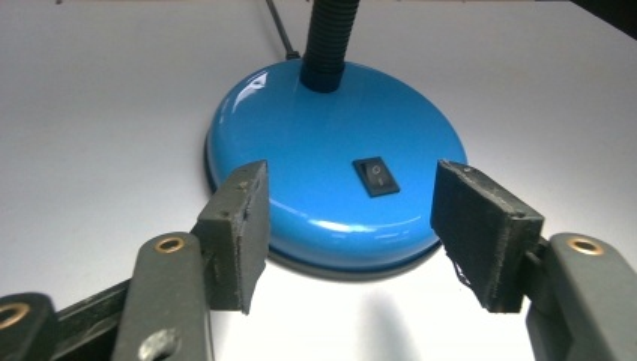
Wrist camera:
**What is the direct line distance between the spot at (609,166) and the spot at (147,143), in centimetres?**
30.4 centimetres

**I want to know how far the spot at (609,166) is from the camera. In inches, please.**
Approximately 9.1 inches.

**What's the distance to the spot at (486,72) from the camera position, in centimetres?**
Roughly 28.1 centimetres.

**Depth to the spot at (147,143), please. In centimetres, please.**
Around 17.4 centimetres.

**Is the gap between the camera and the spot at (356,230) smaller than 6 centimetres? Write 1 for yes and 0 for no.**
0

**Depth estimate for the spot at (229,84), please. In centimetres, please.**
Approximately 21.5 centimetres.

